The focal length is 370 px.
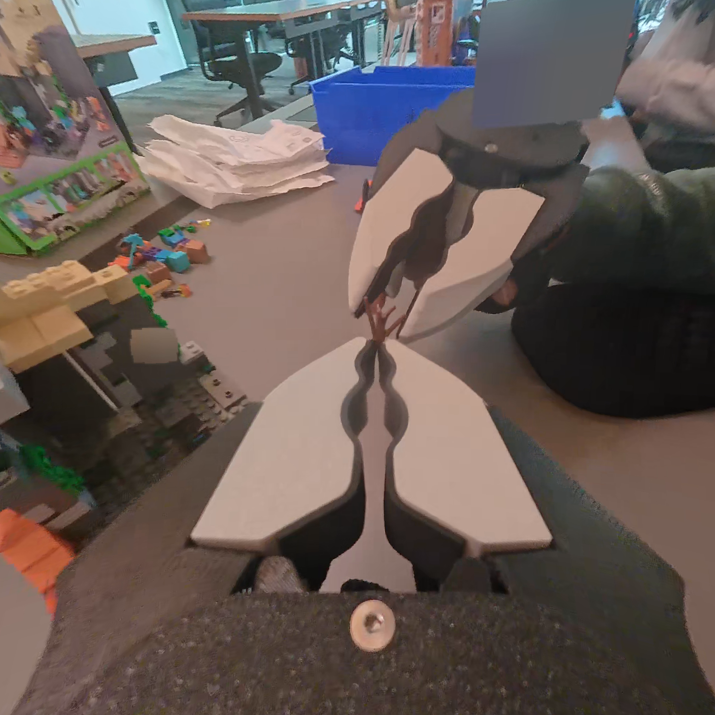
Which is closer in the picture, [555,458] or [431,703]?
[431,703]

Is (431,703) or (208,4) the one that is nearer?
(431,703)

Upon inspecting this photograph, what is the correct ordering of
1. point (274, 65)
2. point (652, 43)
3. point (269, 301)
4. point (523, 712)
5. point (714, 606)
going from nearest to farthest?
point (523, 712) < point (714, 606) < point (269, 301) < point (652, 43) < point (274, 65)

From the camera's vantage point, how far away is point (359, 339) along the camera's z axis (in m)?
0.124

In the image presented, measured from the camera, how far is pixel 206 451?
0.267ft

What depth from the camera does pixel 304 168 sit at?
0.534 metres

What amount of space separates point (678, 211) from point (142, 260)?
0.462 meters

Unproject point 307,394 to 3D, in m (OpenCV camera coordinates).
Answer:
(-0.013, 0.010, 0.098)

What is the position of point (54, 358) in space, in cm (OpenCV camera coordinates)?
(-16.0, 0.1, 20.8)

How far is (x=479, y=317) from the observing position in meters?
0.302

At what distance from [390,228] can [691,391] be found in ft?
0.696

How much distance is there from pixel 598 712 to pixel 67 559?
0.728 feet

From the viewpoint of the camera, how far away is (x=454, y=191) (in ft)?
0.572

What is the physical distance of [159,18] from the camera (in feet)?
16.089

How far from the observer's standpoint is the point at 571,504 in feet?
0.219

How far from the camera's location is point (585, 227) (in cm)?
24.5

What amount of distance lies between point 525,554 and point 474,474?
0.057ft

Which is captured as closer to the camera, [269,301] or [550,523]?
[550,523]

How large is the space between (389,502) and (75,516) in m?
0.191

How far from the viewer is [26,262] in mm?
416

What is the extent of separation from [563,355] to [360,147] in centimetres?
45.2

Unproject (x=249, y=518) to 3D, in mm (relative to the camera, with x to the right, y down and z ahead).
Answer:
(-19, 29, 67)

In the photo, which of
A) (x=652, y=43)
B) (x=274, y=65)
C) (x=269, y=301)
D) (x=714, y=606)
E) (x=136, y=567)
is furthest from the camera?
(x=274, y=65)
